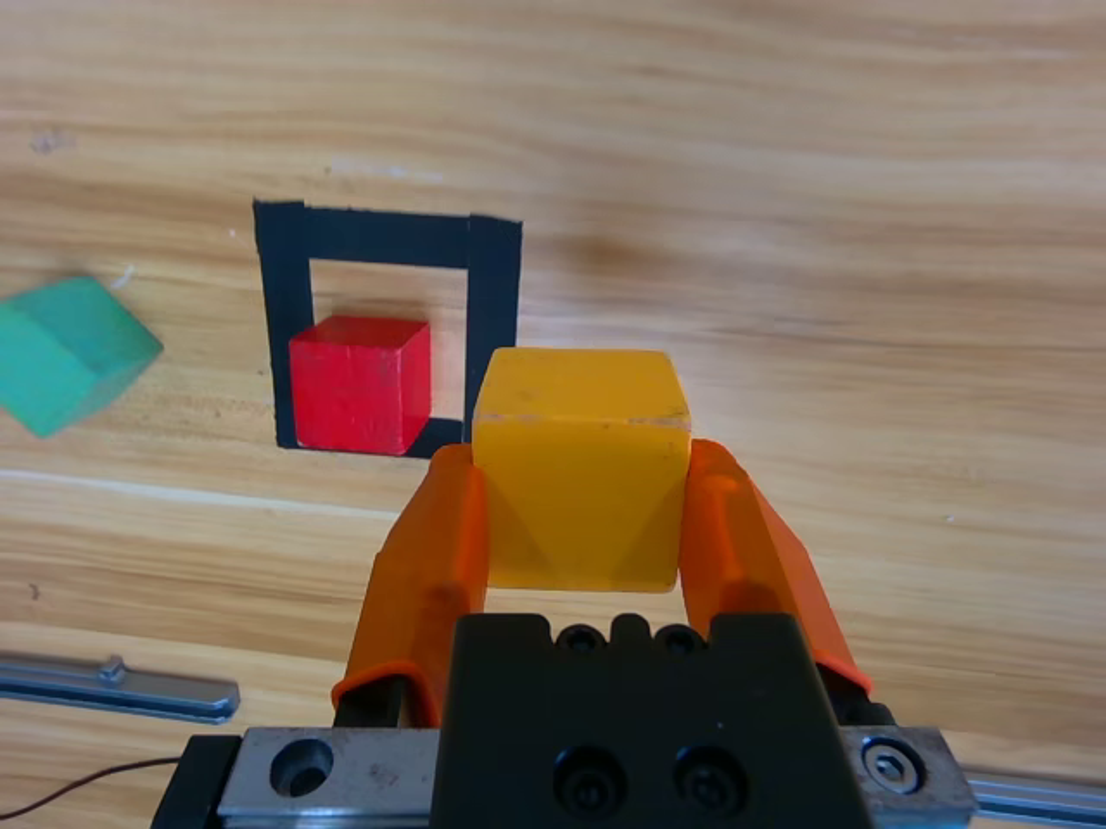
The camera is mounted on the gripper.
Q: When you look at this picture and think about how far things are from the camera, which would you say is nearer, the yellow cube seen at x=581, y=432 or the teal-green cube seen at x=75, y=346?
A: The closer one is the yellow cube.
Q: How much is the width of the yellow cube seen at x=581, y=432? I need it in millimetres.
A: That'd be about 40 millimeters.
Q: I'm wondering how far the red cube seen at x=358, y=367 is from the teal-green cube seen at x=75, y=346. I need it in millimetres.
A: Around 108 millimeters.
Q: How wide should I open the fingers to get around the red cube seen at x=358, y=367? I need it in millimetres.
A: Looks like 50 millimeters.
